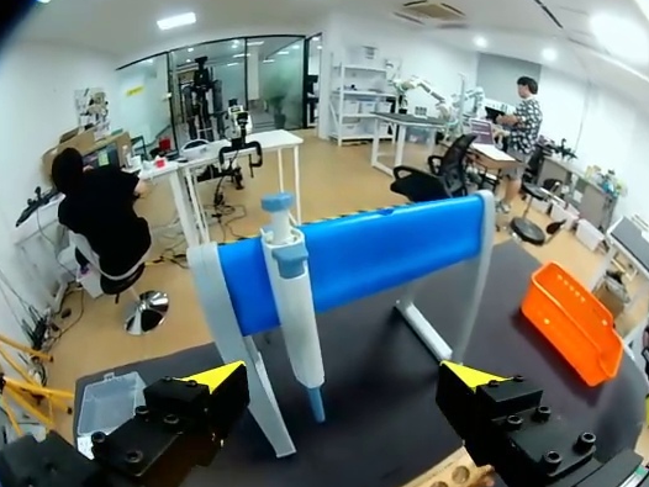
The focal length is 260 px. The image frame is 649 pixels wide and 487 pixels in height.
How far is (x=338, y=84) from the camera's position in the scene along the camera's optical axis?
3.85 metres

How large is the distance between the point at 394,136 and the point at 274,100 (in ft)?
8.59

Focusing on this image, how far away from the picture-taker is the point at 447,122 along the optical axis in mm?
2443

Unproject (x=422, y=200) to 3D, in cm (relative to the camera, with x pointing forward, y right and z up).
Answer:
(161.2, 63.3, 29.2)

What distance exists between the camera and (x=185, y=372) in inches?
13.49

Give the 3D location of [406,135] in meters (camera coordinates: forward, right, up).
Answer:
(4.815, 1.613, 2.238)

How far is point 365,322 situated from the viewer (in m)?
0.44

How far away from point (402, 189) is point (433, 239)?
155.4 centimetres

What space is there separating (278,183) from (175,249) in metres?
1.40

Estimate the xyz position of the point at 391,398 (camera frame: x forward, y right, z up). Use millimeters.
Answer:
(319, 95, -222)

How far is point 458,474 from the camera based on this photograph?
162 millimetres

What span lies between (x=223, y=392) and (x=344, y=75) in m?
4.75

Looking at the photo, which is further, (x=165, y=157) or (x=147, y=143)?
(x=147, y=143)

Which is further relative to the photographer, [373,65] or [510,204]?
[373,65]

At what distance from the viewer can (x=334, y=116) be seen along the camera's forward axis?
164.32 inches

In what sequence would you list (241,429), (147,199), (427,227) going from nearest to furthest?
(427,227), (241,429), (147,199)

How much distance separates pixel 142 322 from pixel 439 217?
1727 mm

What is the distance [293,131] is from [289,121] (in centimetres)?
32.2

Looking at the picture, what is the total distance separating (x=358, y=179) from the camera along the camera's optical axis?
2.99 m

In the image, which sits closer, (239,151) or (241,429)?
(241,429)

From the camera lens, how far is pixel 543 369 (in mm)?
319

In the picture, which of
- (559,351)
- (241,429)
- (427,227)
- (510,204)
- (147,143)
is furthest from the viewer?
(147,143)

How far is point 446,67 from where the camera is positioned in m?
4.11
